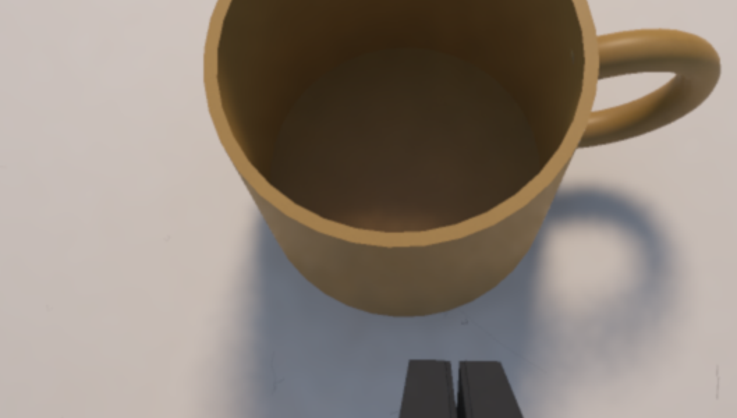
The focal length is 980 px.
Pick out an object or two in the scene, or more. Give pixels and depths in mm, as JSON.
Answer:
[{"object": "mug", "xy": [420, 89], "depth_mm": 297}]

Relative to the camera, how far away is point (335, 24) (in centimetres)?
27.6

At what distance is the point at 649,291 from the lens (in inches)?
11.05

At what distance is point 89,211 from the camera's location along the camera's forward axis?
296 millimetres

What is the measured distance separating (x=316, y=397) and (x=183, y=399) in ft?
0.125

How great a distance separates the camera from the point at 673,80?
0.822 feet

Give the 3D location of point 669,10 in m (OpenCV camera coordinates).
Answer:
(0.093, -0.061, 0.304)

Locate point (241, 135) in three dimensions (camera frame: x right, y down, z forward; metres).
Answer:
(-0.031, -0.018, 0.239)

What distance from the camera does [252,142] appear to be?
260mm

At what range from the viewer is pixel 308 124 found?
0.970 feet

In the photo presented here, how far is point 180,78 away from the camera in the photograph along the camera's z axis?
1.005ft

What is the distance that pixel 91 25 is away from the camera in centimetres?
31.3
